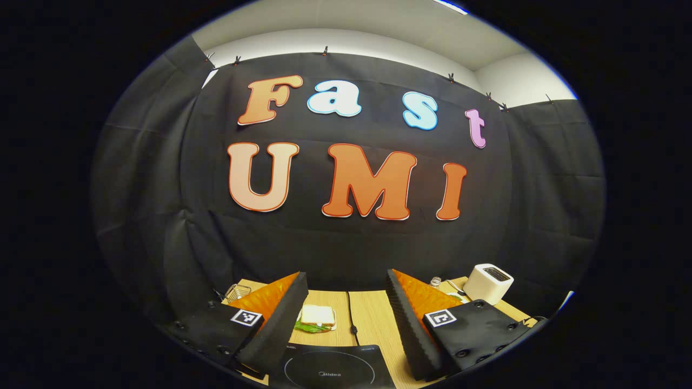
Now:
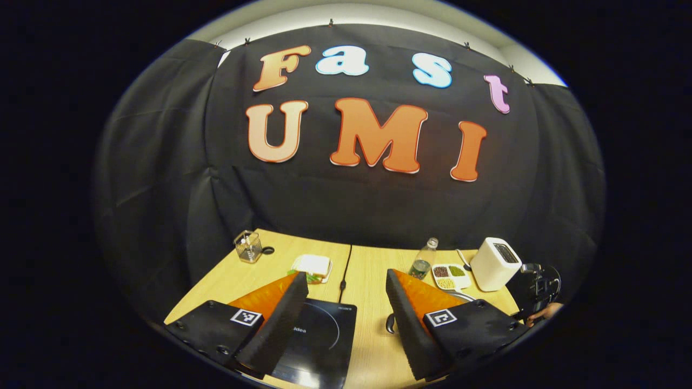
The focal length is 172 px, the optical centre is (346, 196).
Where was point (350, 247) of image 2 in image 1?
[346, 294]
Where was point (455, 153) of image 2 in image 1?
[440, 195]
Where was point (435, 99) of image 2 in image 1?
[423, 142]
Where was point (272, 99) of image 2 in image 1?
[259, 137]
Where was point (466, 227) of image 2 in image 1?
[451, 261]
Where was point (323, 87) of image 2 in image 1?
[314, 128]
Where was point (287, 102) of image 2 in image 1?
[275, 144]
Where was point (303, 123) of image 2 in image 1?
[293, 169]
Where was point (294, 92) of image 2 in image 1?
[284, 131]
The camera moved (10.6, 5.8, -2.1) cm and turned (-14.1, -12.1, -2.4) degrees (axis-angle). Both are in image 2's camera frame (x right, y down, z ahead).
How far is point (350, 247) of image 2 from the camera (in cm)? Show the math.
Same point in image 1: (346, 294)
Lens distortion: too large to triangulate
Estimated depth ≈ 72.7 cm
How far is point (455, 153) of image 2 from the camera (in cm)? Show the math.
Same point in image 1: (440, 195)
Lens distortion: too large to triangulate
Estimated depth ≈ 57.1 cm
